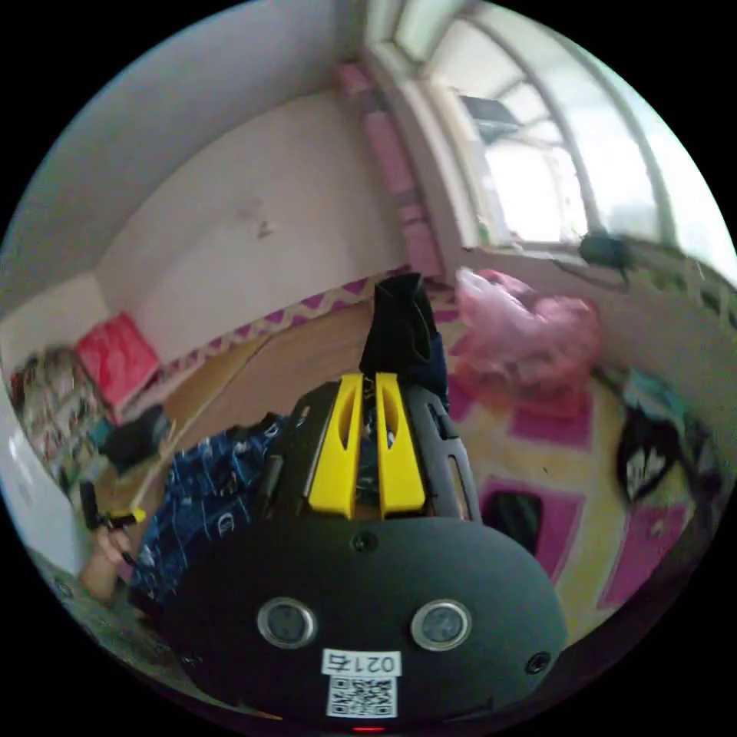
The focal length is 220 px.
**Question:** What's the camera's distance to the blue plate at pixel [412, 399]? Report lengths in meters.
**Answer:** I can't answer that: there isn't a blue plate in the photo.

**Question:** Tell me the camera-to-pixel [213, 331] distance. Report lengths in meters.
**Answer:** It's roughly 2.39 metres from the lens.

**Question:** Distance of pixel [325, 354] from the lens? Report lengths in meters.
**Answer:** Pixel [325, 354] sits about 1.21 metres away.

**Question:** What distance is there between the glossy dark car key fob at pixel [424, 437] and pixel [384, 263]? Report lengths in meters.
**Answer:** I don't see any glossy dark car key fob in this image.

